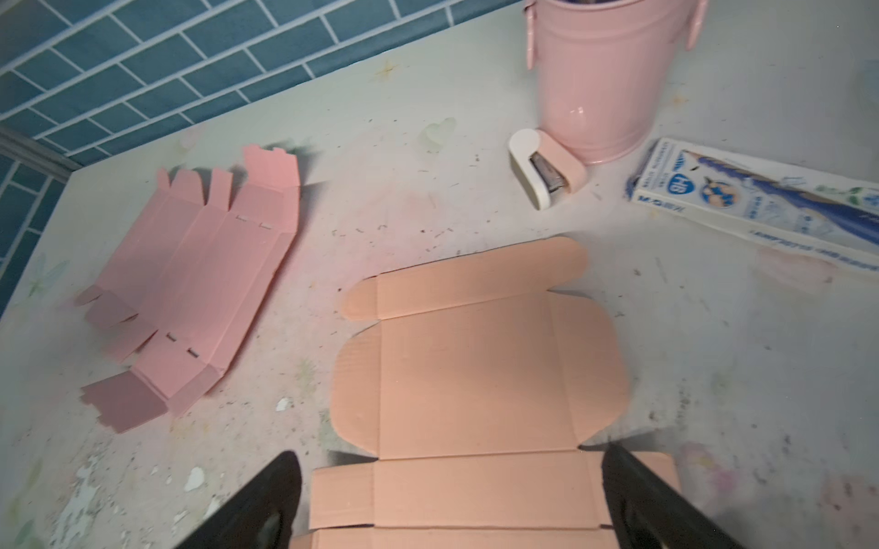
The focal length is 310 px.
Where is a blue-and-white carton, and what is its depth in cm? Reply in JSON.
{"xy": [801, 210], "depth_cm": 19.3}
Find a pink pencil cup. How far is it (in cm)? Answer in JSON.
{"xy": [602, 50], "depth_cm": 17.8}
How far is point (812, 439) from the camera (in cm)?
16.7
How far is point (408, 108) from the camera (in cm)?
35.5
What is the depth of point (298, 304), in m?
0.307
